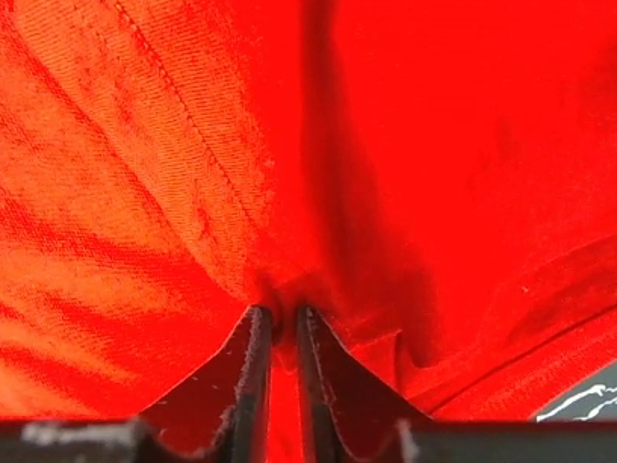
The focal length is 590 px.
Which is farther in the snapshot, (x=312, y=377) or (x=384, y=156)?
(x=384, y=156)

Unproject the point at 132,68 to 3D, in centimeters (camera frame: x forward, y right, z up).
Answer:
(11.9, -3.6, 3.3)

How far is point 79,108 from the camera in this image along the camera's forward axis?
12.6 cm

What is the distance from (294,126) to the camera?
0.127m

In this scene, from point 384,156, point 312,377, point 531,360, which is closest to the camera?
point 312,377

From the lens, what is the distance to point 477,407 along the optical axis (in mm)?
171

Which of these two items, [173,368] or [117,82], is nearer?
[117,82]

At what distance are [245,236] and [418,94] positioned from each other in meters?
0.050

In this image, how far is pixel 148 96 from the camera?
0.122 m

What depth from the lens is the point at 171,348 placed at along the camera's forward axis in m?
0.162

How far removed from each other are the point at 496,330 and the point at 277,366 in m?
0.060

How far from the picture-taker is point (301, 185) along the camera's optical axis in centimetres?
13.4

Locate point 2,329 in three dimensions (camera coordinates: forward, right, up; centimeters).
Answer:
(15.6, -8.3, -2.6)

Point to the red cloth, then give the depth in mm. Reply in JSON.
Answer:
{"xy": [298, 99], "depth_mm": 124}

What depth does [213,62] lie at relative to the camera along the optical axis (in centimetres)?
11.9

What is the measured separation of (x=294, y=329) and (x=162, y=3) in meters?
0.085

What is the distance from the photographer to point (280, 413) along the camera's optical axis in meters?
0.170

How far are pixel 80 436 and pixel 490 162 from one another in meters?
0.117
